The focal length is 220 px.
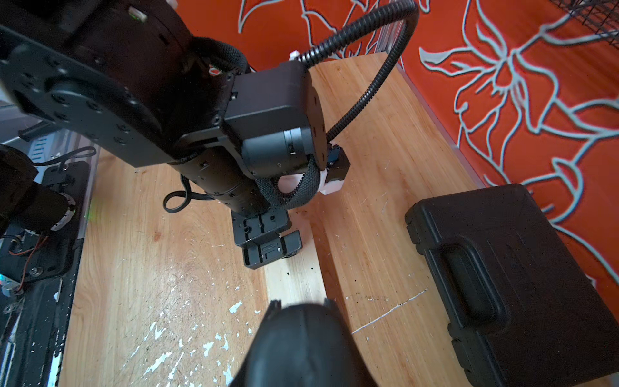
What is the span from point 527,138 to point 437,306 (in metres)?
0.300

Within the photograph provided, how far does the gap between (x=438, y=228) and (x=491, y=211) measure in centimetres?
9.3

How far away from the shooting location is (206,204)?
39.7cm

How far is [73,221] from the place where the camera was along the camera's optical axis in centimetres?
36.8

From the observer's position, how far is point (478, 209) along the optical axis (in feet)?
1.086

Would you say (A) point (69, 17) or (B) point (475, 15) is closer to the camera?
(A) point (69, 17)

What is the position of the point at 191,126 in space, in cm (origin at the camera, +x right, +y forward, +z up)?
(-6.8, 13.3, 3.6)

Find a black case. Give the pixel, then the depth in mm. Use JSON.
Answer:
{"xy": [513, 278], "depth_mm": 288}

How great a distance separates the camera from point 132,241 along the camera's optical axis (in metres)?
0.362

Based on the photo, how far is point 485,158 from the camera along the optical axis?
43.6cm

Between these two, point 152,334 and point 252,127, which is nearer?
point 252,127

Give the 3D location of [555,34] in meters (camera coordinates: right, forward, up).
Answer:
(0.359, 0.307, 0.203)

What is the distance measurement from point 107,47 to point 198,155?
0.067 m

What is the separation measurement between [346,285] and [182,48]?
0.336 meters

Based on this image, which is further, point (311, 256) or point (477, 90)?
point (477, 90)

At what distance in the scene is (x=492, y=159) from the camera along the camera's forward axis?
422mm

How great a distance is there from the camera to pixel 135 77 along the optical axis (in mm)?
107

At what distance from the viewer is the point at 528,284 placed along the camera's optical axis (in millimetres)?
285
